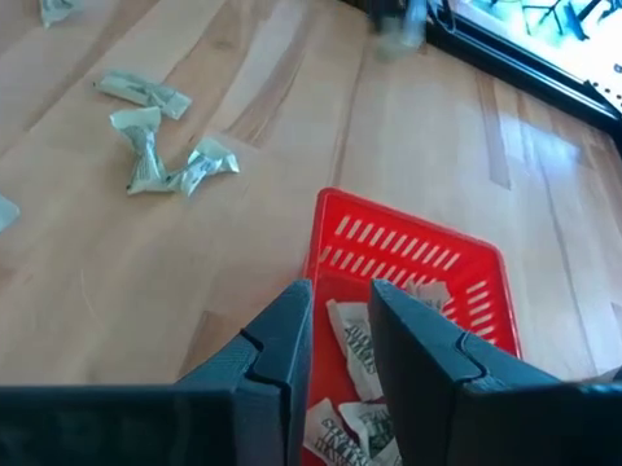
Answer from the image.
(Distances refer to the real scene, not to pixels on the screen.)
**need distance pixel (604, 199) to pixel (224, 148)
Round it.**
roughly 40 centimetres

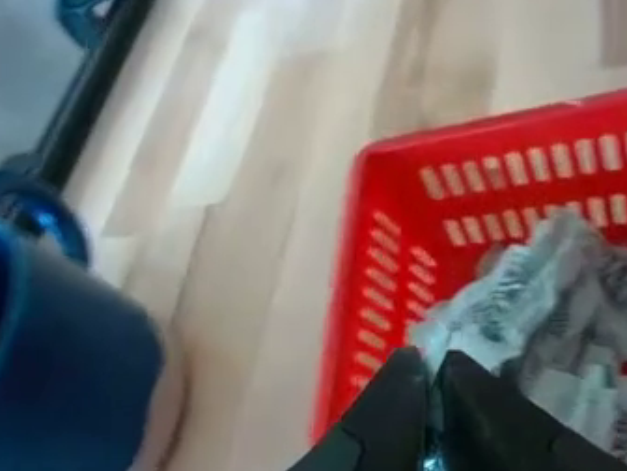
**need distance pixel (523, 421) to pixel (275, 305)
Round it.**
roughly 19 centimetres

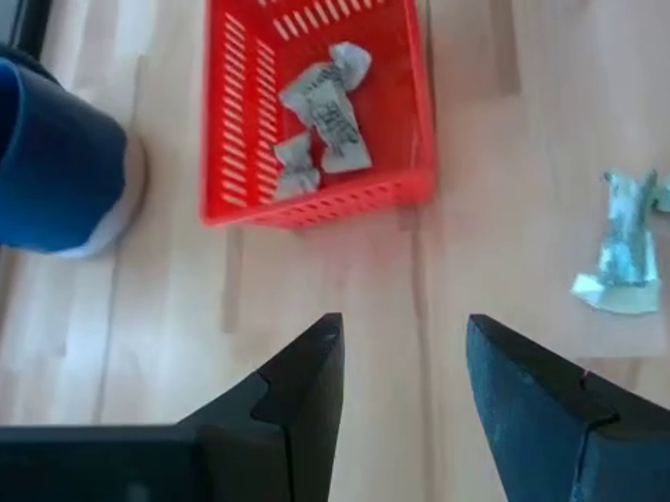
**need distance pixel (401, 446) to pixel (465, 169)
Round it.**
roughly 14 centimetres

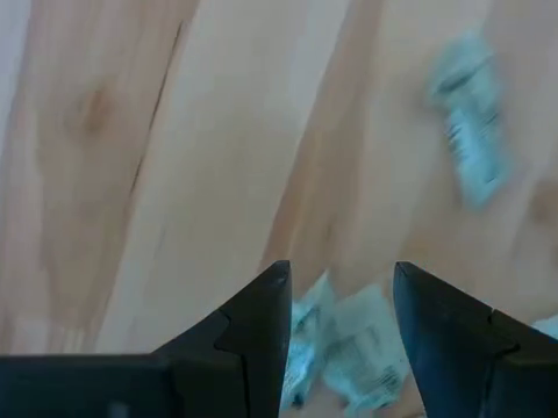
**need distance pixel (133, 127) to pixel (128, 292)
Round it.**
roughly 5 centimetres

